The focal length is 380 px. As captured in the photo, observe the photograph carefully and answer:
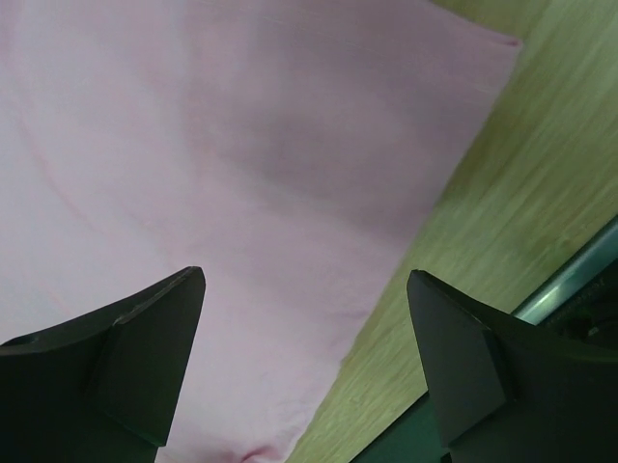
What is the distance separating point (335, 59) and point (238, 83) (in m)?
0.045

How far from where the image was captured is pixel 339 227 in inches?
7.44

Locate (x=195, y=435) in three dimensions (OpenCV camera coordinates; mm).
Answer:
(-128, 228, 417)

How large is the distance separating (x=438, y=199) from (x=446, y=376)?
8.0 cm

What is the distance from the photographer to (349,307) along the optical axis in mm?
219

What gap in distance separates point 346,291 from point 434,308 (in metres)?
0.097

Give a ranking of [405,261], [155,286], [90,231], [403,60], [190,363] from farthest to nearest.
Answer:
[190,363] → [90,231] → [405,261] → [403,60] → [155,286]

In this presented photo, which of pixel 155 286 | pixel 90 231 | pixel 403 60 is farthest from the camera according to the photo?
pixel 90 231

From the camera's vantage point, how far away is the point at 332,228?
0.191 m

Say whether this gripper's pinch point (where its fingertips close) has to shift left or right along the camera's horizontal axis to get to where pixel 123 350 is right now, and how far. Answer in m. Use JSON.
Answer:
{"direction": "left", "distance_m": 0.040}

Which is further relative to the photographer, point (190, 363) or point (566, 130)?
point (190, 363)

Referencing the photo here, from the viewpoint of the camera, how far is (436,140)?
0.488 ft

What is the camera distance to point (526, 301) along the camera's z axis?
0.578 ft

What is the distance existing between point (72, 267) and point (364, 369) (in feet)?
0.796

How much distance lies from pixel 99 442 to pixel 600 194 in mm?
174

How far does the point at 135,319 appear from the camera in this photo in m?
0.092

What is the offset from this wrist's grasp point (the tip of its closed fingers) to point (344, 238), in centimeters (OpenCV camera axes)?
(2.0, -1.4, 4.2)

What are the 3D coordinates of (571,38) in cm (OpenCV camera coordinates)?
(8.2, -6.1, 11.7)

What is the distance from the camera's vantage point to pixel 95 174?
23.0 centimetres

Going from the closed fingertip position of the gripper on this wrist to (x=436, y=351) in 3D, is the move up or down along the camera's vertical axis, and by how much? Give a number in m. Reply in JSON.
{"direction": "down", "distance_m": 0.019}

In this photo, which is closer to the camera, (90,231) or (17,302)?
(90,231)

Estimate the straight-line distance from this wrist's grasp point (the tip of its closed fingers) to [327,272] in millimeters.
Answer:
61

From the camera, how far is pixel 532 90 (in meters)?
0.128

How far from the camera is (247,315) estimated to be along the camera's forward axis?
25.8 centimetres

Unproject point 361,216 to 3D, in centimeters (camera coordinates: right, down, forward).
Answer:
(2.4, -0.7, 18.1)

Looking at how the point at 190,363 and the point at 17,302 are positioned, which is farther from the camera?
the point at 17,302

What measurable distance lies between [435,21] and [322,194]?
0.279ft
